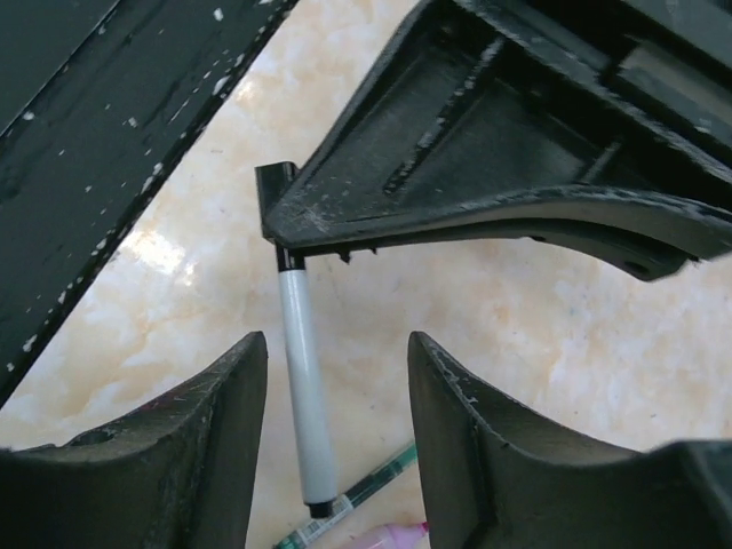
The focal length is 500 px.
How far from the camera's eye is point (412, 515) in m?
0.277

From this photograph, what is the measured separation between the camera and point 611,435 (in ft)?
1.131

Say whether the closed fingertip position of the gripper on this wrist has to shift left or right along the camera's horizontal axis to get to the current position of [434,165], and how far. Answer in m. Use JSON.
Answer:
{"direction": "right", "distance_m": 0.027}

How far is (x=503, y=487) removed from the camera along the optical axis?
62 mm

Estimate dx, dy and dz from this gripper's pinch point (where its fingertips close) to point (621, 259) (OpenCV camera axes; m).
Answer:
(0.090, -0.026, 0.010)

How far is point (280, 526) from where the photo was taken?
0.814 feet

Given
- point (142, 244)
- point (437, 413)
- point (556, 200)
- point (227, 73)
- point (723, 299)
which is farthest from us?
point (723, 299)

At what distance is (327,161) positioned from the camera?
141mm

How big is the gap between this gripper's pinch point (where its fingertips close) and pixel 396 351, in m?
0.142

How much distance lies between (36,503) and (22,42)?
0.255 m

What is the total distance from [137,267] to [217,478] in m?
0.174

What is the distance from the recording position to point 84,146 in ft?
0.753

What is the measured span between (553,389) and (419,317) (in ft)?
0.362

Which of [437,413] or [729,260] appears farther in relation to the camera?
[729,260]

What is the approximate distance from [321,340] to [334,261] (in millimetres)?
44

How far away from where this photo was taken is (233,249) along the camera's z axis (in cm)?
25.5

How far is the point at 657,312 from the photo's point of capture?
0.377 m

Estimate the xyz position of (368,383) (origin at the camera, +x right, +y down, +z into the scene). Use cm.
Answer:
(0.1, 6.1, 27.7)

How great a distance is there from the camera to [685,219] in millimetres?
117

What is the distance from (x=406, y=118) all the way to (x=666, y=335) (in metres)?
0.334

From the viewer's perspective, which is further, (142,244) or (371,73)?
(142,244)

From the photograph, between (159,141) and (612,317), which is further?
(612,317)

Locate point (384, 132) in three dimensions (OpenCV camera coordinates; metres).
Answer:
(0.005, -0.040, 0.139)

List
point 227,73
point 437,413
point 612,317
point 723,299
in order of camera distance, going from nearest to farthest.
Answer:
1. point 437,413
2. point 227,73
3. point 612,317
4. point 723,299

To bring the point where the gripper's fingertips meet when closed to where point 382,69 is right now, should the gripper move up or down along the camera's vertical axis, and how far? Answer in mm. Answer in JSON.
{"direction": "up", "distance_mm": 77}

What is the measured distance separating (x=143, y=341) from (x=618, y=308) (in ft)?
1.037

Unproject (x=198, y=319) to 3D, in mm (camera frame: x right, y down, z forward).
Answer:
(-84, 23, 244)
